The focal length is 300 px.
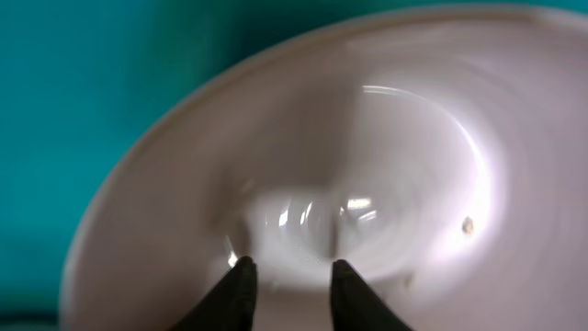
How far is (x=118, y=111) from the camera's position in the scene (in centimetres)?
8.2

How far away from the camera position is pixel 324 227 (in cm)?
11.2

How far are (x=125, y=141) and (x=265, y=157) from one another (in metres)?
0.042

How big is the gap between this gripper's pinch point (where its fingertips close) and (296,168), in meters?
0.034

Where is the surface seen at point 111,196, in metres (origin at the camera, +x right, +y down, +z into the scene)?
(-0.059, 0.010, 0.096)

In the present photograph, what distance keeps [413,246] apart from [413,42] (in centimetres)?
7.8

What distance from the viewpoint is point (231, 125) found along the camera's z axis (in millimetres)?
92

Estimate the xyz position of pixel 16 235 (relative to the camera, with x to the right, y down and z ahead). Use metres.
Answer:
(-0.094, 0.024, 0.100)

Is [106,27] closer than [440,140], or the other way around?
[106,27]

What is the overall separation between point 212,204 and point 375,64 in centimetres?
7.1

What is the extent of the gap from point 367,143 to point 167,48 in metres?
0.066

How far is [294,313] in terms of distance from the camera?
12.5 cm

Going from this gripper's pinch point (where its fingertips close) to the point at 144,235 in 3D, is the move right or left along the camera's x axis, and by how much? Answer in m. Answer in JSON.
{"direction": "left", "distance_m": 0.053}

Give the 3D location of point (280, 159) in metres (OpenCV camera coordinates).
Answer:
(-0.005, -0.002, 0.101)

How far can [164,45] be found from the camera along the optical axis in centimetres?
7.5

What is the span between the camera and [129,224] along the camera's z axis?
4.09 inches

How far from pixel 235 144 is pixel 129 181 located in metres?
0.036

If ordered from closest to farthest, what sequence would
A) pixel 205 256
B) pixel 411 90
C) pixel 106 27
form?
pixel 106 27 → pixel 411 90 → pixel 205 256

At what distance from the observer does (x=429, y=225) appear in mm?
116

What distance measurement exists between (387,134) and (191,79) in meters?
0.063

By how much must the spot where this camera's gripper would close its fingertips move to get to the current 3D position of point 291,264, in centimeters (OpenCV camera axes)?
(0.0, 0.5, 2.2)

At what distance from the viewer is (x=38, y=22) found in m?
0.072

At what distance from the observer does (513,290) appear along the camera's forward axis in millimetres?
126

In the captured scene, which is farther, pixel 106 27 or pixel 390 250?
pixel 390 250

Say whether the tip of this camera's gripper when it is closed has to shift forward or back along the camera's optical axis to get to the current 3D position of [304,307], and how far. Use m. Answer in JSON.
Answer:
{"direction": "forward", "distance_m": 0.028}

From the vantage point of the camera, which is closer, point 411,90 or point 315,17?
point 315,17

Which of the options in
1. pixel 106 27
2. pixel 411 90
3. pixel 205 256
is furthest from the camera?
pixel 205 256
